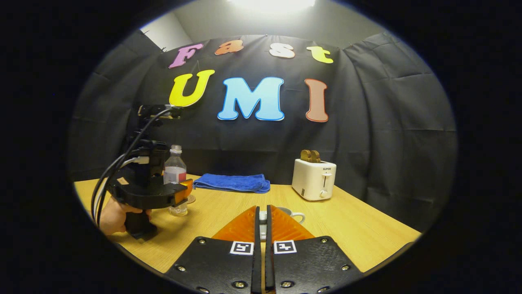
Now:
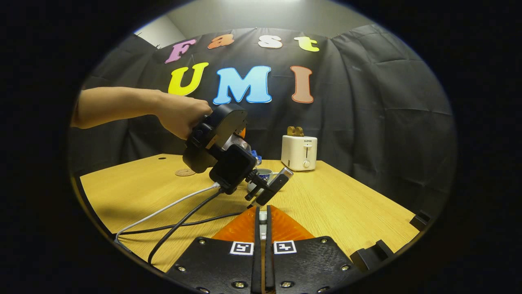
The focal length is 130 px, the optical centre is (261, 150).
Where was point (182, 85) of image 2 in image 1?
[184, 94]
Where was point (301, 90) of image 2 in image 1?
[316, 107]
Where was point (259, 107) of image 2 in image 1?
[270, 125]
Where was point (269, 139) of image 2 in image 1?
[279, 162]
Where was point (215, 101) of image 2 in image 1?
[220, 115]
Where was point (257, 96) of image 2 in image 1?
[268, 113]
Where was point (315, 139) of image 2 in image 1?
[333, 165]
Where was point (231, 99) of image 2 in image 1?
[239, 115]
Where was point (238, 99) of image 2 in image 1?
[246, 115]
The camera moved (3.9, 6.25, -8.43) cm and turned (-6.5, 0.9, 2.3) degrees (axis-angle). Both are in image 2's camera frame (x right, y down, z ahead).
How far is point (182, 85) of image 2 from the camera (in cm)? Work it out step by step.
Match in image 1: (184, 94)
Lens distortion: too large to triangulate
Estimated depth ~ 65.3 cm
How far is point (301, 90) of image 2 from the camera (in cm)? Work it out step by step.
Match in image 1: (316, 107)
Lens distortion: too large to triangulate
Estimated depth ~ 72.4 cm
